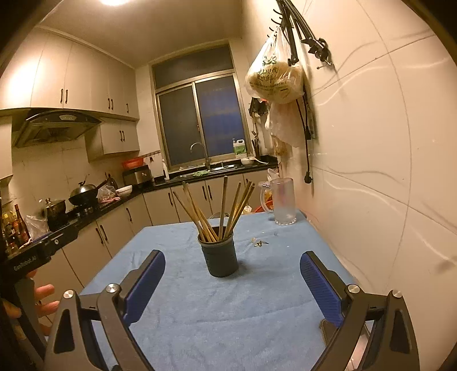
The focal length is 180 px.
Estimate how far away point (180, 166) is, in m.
2.256
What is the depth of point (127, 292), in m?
0.067
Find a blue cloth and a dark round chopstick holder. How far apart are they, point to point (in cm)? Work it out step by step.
Blue cloth: at (257, 317), depth ≈ 25.9 cm
Dark round chopstick holder: at (219, 254), depth ≈ 36.7 cm
Difference across the image ≈ 11.6 cm
Depth difference = 36.7 - 25.9 = 10.8 cm
Straight-line distance = √(difference across the image² + depth difference²) = √(11.6² + 10.8²) = 15.8 cm
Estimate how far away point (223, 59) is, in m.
1.778
